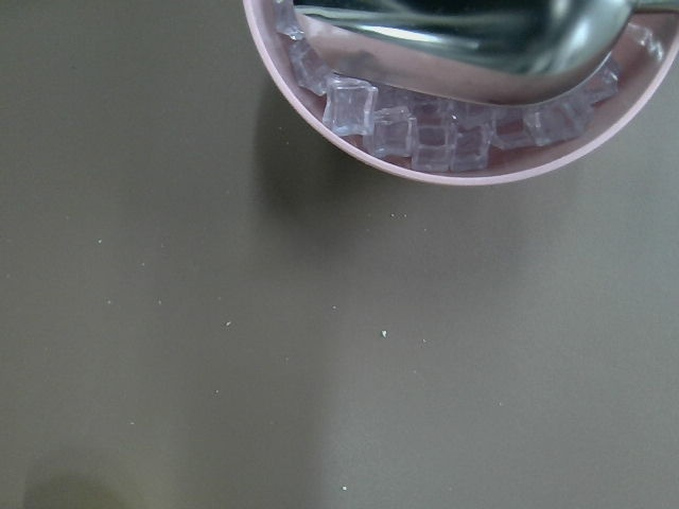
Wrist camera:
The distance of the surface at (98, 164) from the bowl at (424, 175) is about 21.9 cm.
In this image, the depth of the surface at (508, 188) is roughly 30.8 cm.
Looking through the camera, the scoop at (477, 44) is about 21.9 cm away.
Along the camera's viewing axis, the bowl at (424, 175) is 21.4 cm out.
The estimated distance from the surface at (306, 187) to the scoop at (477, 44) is 13.5 cm.
